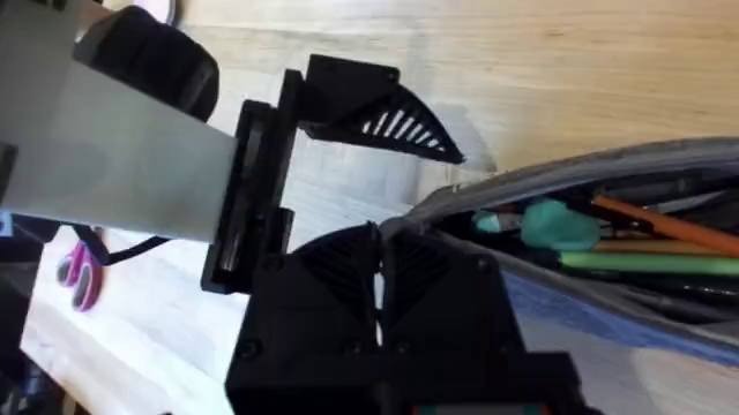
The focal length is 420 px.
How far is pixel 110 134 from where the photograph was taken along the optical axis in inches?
6.29

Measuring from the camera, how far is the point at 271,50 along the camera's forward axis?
1.470ft

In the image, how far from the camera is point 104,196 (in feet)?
0.531

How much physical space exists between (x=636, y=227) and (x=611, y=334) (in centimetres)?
7.0

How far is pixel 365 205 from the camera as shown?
0.370 m

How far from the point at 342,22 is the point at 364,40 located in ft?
0.116

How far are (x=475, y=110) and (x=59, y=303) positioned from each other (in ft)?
2.045

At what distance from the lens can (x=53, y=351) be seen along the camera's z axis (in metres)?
0.588

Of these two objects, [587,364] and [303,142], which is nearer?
[587,364]

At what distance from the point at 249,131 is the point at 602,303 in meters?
0.208

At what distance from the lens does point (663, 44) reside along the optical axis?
0.275 meters

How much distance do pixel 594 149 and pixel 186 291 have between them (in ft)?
1.391

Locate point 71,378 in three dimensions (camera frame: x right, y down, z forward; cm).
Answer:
(-40.3, 23.6, 56.0)

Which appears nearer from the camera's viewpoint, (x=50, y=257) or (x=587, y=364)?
(x=587, y=364)

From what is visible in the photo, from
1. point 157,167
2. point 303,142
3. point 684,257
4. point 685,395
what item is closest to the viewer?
point 157,167

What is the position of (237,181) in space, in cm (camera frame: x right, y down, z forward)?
(-7.1, -1.0, 21.9)

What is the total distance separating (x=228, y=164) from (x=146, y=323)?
38.1 centimetres

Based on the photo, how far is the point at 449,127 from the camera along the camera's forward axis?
340 millimetres

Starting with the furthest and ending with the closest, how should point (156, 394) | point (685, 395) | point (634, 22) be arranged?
point (156, 394) → point (634, 22) → point (685, 395)

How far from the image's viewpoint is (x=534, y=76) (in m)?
0.313

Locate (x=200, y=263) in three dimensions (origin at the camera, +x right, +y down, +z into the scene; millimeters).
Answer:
(-191, 68, 463)

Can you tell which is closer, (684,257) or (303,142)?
(684,257)

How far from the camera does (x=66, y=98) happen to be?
5.70 inches
